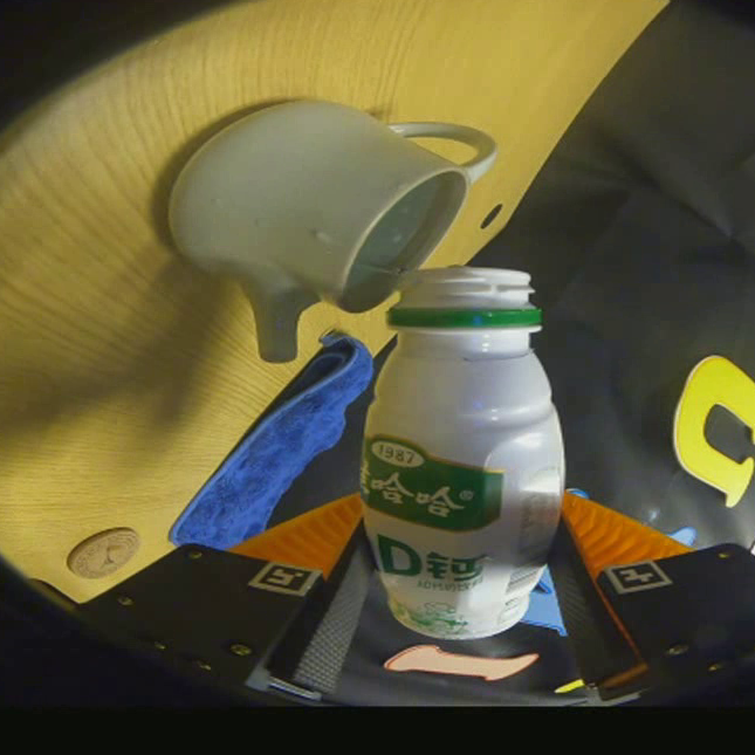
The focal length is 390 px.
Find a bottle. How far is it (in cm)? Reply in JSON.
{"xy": [464, 455], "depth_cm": 8.6}
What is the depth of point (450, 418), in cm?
8.6
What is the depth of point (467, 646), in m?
0.419
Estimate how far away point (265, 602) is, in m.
0.063
